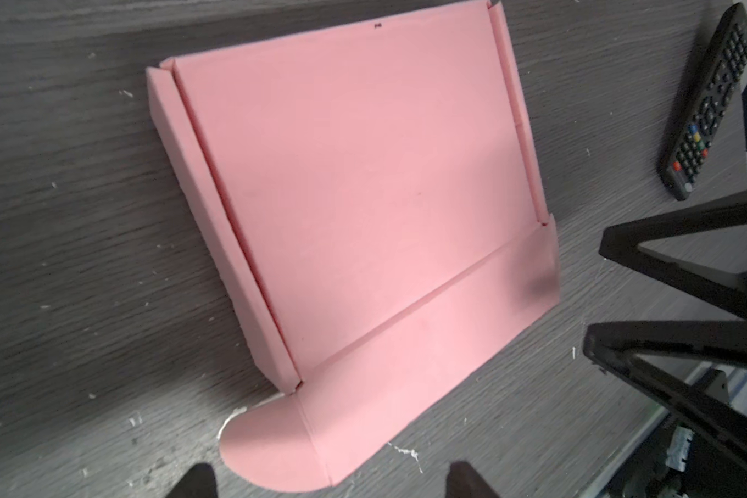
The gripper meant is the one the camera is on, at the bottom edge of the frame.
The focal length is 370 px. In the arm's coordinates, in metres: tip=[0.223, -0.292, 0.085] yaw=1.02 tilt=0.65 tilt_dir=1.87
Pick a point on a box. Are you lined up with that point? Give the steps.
Box: at (348, 143)
Where the gripper would land if lowered straight down: (274, 434)
Gap right in the image ≈ 0.025 m
Gap up in the image ≈ 0.095 m
Image right, in the arm's axes = (cos(yaw), sin(yaw)) = (cos(1.02), sin(1.02)) = (0.523, 0.852)
Image up, in the arm's axes = (-sin(yaw), cos(yaw)) = (-0.852, 0.523)
Move = gap right · image right + gap up · image up = 0.025 · (0.523, 0.852) + 0.095 · (-0.852, 0.523) = (-0.068, 0.071) m
New position = tip + move = (0.223, -0.292) + (-0.068, 0.071) = (0.155, -0.221) m
Length of the move = √((-0.068)² + 0.071²) = 0.098 m
Lined up (within 0.02 m)? 0.098 ≥ 0.02, so no
